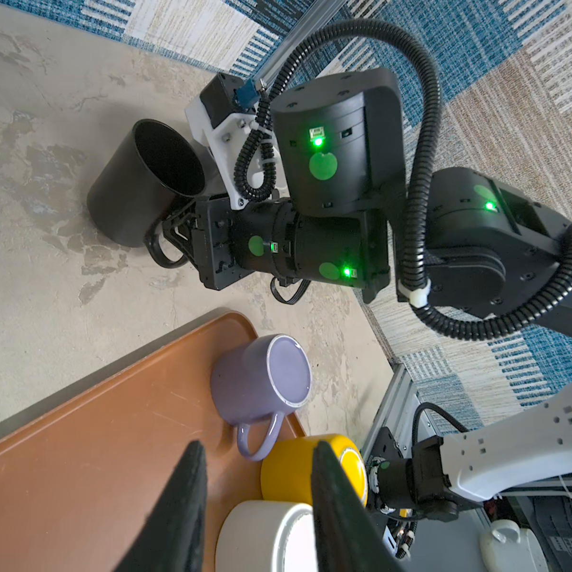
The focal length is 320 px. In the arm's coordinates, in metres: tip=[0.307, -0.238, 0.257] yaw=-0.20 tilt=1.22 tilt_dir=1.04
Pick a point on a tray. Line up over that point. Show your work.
Tray: pixel (48, 501)
Going straight down, the gripper lands at: (48, 503)
Gap right in the image ~ 0.000 m
Gap up in the image ~ 0.001 m
Image right, in the arm's axes = (cos(yaw), sin(yaw)) = (cos(-0.20), sin(-0.20)) = (0.980, -0.199)
Image up, in the arm's axes = (-sin(yaw), cos(yaw)) = (0.199, 0.980)
Move = gap right * image right + gap up * image up = 0.000 * (0.980, -0.199) + 0.001 * (0.199, 0.980) = (0.000, 0.001) m
Target = tip + move = (0.307, -0.238) + (0.000, 0.001) = (0.307, -0.237) m
Length of the move = sqrt(0.000**2 + 0.001**2) = 0.001 m
Lined up before the move (within 0.02 m)? 0.001 < 0.02, so yes
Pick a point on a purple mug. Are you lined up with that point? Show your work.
Purple mug: pixel (261, 376)
Going straight down, the gripper lands at: (48, 503)
Gap right in the image ~ 0.139 m
Gap up in the image ~ 0.102 m
Image right, in the arm's axes = (cos(yaw), sin(yaw)) = (cos(-0.20), sin(-0.20)) = (0.980, -0.199)
Image up, in the arm's axes = (-sin(yaw), cos(yaw)) = (0.199, 0.980)
Move = gap right * image right + gap up * image up = 0.139 * (0.980, -0.199) + 0.102 * (0.199, 0.980) = (0.157, 0.072) m
Target = tip + move = (0.307, -0.238) + (0.157, 0.072) = (0.464, -0.166) m
Length of the move = sqrt(0.157**2 + 0.072**2) = 0.173 m
Lined up (within 0.02 m)? 0.173 >= 0.02, so no
